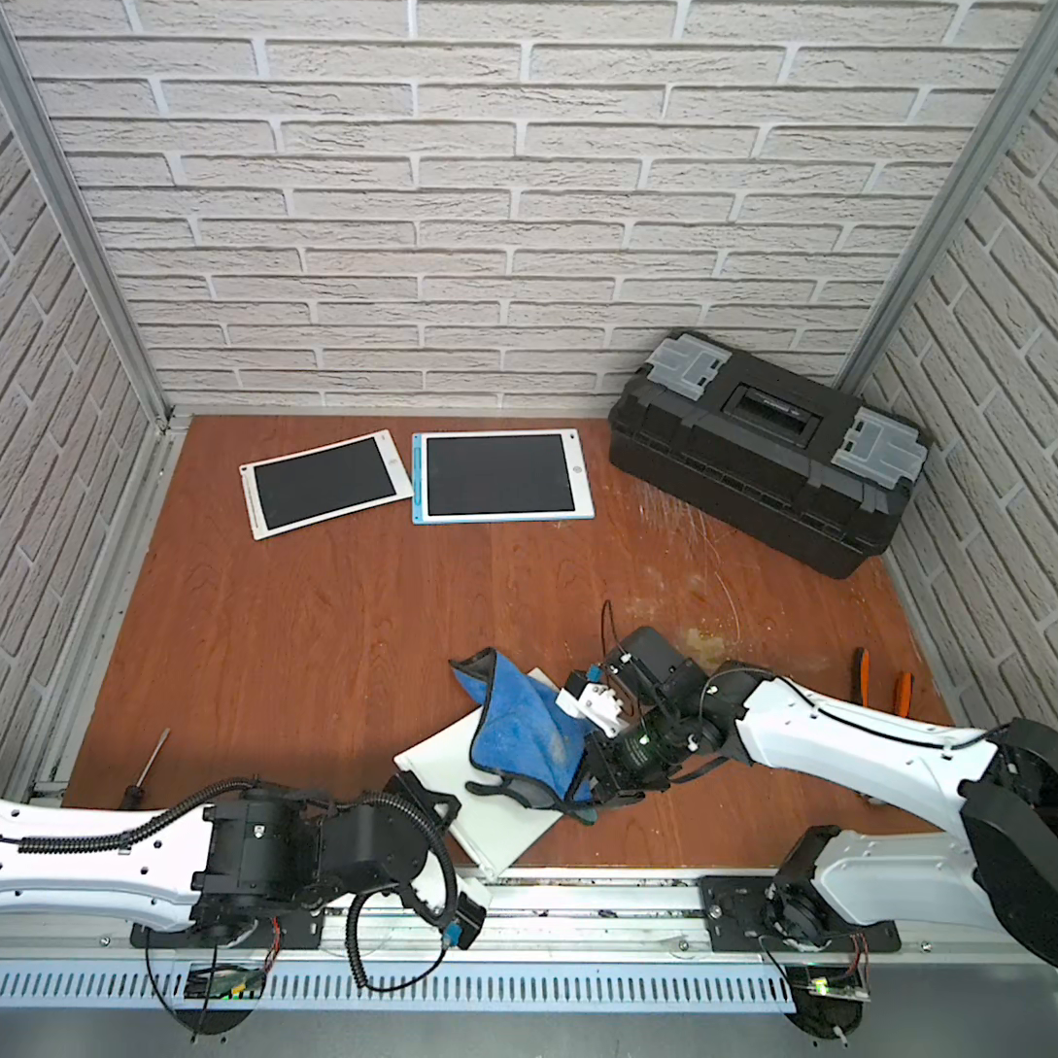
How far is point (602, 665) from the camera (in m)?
0.722
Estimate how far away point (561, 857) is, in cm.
79.7
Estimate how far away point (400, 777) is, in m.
0.669
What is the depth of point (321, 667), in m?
0.932
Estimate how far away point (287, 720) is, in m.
0.881
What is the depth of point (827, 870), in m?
0.628
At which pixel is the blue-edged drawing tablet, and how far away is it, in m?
(457, 476), 1.138 m
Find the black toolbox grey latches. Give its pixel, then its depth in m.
(826, 479), 0.927 m
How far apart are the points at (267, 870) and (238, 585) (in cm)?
53.3
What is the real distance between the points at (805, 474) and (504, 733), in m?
0.521
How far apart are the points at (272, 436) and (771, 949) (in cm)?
97.5
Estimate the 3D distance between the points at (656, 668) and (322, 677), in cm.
45.0
